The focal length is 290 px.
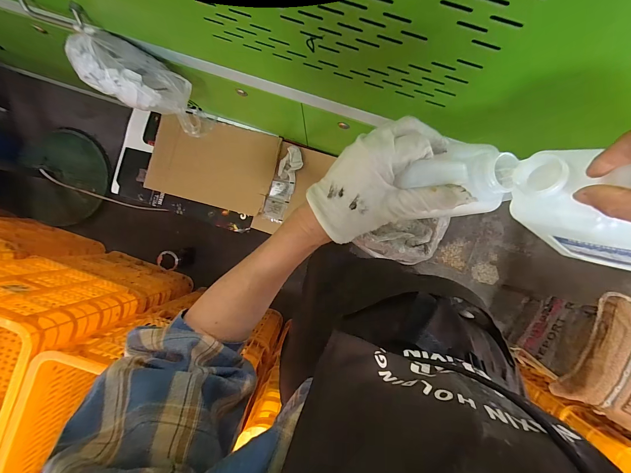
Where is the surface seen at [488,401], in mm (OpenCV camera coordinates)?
(125, 119, 207)

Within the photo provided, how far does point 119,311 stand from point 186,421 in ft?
2.735

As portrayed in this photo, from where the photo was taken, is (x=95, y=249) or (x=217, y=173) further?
(x=95, y=249)

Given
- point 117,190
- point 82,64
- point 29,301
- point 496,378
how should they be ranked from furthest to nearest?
point 117,190
point 29,301
point 82,64
point 496,378

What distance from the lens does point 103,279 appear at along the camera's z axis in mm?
975

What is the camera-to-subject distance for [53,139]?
119.6cm

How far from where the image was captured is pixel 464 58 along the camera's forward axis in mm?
310

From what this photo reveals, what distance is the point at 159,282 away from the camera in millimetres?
1170

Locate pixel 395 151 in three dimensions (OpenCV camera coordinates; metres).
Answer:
(0.061, -0.065, 0.219)

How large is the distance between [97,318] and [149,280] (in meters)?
0.395

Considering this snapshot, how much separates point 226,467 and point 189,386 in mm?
95

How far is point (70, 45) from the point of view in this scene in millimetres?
502

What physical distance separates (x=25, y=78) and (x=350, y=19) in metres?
1.725

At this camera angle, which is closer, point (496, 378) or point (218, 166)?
point (496, 378)

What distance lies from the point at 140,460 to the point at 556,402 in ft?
4.314

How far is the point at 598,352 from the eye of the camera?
0.736 meters

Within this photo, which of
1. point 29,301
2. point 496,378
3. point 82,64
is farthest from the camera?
point 29,301

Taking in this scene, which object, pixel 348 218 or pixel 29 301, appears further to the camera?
pixel 29 301

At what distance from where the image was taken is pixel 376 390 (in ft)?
0.676

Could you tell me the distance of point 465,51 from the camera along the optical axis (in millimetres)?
300

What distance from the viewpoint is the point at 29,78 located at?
1.307 m

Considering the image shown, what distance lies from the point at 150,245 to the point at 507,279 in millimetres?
1671

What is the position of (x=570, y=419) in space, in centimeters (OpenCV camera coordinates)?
(81.4, 58.4, 91.8)
